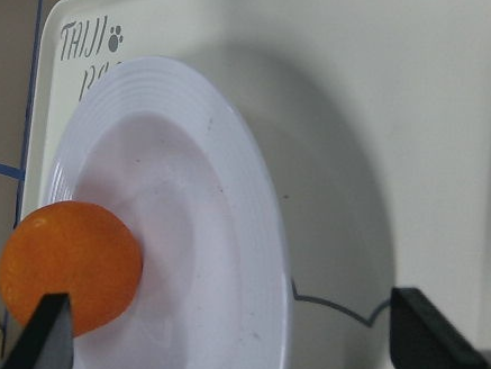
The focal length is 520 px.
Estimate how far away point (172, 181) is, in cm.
30.2
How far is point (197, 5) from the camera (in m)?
0.303
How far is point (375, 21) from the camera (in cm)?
20.9
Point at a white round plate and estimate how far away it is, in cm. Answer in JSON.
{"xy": [157, 150], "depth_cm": 29.6}
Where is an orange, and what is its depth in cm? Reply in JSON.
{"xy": [72, 248], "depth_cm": 26.8}
